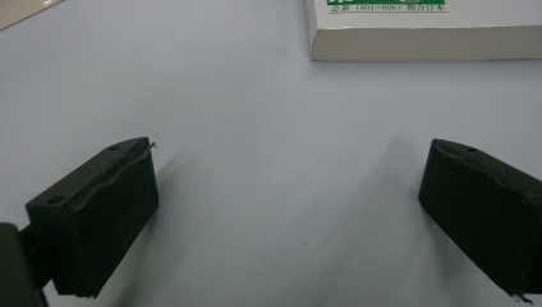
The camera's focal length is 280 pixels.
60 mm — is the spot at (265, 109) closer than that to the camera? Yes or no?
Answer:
no
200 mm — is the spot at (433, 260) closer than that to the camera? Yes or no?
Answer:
yes
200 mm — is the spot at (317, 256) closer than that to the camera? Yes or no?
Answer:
yes
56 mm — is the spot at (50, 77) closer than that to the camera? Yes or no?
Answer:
no
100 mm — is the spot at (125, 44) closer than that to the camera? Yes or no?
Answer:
no
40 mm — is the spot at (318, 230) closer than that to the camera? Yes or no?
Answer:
no
